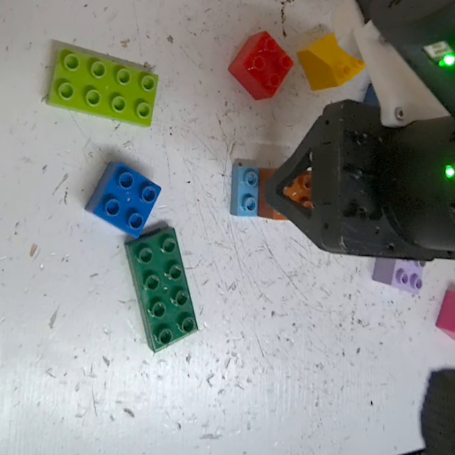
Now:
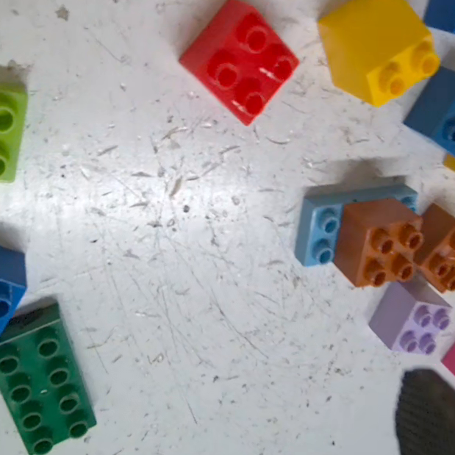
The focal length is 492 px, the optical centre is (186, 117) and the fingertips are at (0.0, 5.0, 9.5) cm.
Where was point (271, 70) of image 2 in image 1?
[277, 70]
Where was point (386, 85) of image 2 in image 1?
[343, 77]
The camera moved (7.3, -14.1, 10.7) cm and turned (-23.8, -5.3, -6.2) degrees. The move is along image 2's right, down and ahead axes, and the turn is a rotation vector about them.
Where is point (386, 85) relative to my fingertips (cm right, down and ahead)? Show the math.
Same point in image 1: (343, 77)
Lens distortion: small
Without the rotation = (343, 77) rotated by (23.8, 5.3, 6.2) degrees = (436, -131)
Disparity in y = -131 − 85 = -216 px
Pixels from centre = -131 − 117 = -248 px
Depth = (focal length × move down − pixels from centre × move ahead) / disparity = (492 × (-14.1) − (-248) × 10.7) / (-216) = (-6937.2 − (-2653.6)) / (-216) = -4283.6 / (-216) = 19.8 cm
Right of the camera = (x − centre x) × depth / focal length = (386 − 186) × 19.8 / 492 = 8.0 cm
Down from the camera = (y − centre y) × depth / focal length = (85 − 117) × 19.8 / 492 = -1.3 cm
From the fingertips = (right, down, depth) − fingertips = (8.0, -1.3, 19.8) − (0.0, 5.0, 9.5) = (8.0, -6.3, 10.3) cm
Is that point where the fingertips would close? no
